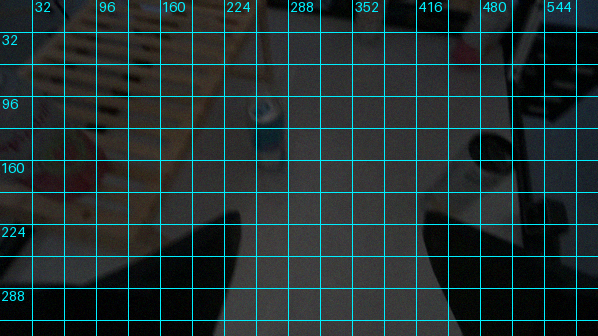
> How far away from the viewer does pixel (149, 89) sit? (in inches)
14.4 inches
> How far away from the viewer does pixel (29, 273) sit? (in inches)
16.6 inches
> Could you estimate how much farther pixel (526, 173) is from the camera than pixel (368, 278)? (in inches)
3.3 inches
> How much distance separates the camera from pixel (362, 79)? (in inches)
23.8 inches
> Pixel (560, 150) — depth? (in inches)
59.2 inches
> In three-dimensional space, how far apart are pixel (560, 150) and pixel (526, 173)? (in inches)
53.6 inches
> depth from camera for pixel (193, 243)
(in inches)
3.1 inches
